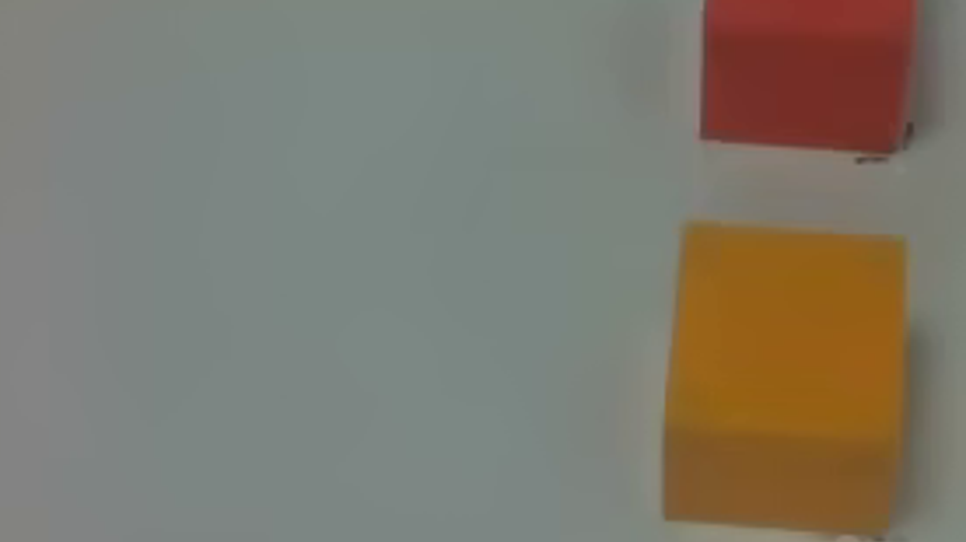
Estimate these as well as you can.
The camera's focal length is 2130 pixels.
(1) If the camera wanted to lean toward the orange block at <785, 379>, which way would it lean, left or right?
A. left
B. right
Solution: B.
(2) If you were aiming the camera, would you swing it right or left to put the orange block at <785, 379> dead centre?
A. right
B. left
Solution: A.
